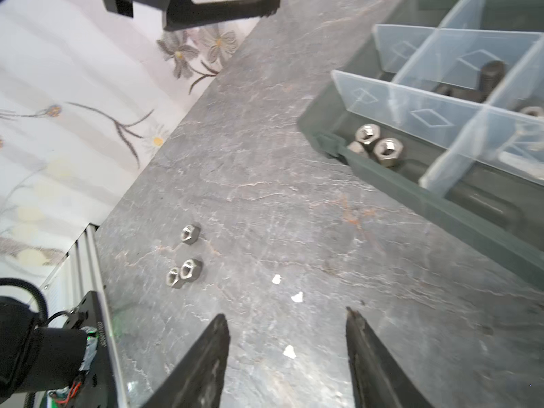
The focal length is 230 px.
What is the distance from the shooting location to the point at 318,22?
0.420m

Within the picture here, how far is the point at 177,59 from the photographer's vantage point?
1.821ft

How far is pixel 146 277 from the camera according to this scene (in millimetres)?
362

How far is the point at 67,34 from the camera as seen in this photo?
0.438 meters

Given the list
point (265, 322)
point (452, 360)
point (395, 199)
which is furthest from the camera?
point (265, 322)

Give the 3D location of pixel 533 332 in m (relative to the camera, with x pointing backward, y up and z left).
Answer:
(-0.128, -0.071, -0.153)

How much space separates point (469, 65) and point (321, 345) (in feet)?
0.844

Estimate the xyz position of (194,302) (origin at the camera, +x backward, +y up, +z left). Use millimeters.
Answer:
(-287, -110, 92)

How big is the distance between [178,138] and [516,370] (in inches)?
22.77

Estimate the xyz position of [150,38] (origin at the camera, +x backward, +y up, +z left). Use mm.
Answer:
(-511, 340, 264)

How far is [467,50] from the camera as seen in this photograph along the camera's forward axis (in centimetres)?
17.8

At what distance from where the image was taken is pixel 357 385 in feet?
0.254

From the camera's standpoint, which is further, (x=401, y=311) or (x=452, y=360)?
(x=401, y=311)

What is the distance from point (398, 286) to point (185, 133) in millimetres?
496

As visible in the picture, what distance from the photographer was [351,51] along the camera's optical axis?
0.330 meters

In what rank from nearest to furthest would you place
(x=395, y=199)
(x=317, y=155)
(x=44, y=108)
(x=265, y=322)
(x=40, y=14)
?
(x=395, y=199) → (x=265, y=322) → (x=317, y=155) → (x=40, y=14) → (x=44, y=108)

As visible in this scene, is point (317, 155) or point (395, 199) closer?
point (395, 199)

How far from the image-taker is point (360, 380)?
7.5 cm

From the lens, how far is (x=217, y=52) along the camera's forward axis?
60.0 centimetres

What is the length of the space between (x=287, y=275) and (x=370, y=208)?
0.331ft

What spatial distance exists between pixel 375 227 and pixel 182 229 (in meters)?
0.282

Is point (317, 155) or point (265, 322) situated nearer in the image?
point (265, 322)

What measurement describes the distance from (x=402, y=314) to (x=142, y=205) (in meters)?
0.475
